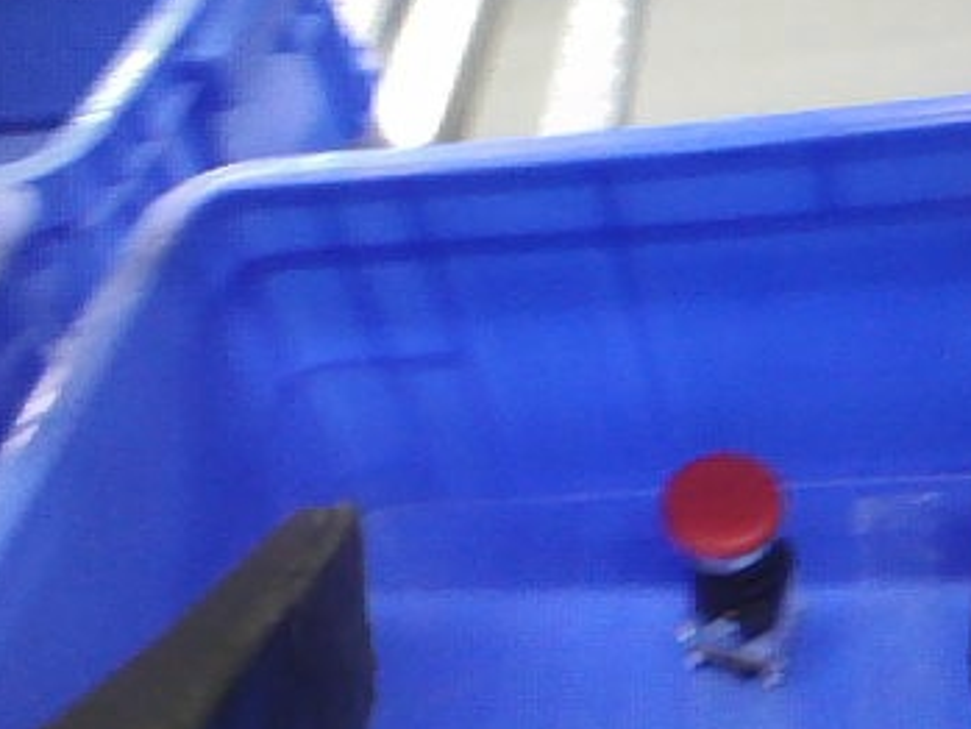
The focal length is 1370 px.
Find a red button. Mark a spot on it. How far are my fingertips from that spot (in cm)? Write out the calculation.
Where the fingertips would meet: pixel (677, 591), depth ≈ 11.7 cm
Red button: pixel (721, 499), depth ≈ 41.9 cm
Forward = object depth - fingertip depth = 41.9 - 11.7 = 30.2 cm
Right of the fingertips ≈ 2.1 cm
Down from the fingertips ≈ 5.5 cm
Total distance = √(forward² + right² + down²) = √(30.2² + 2.1² + 5.5²) = 30.8 cm
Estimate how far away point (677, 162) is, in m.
0.425
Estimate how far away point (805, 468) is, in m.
0.505
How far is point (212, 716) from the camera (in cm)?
8.1
